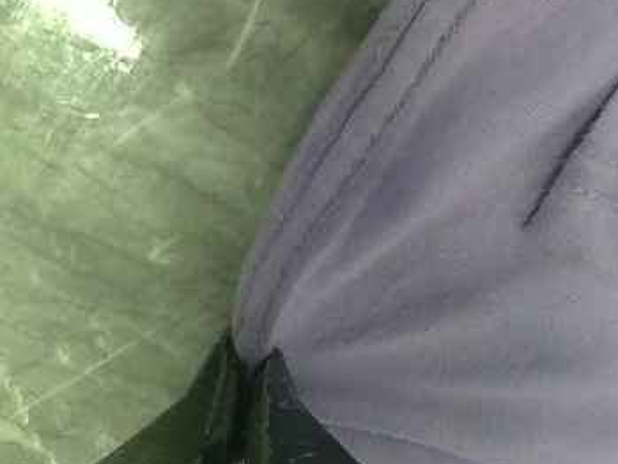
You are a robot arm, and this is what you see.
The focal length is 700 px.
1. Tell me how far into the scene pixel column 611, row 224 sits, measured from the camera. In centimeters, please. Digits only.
13.5
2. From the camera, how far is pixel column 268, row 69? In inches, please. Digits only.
4.8
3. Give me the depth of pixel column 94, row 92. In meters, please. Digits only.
0.121
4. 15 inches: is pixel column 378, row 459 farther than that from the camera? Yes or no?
No.
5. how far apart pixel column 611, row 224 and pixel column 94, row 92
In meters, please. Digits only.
0.099
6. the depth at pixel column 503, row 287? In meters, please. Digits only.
0.143
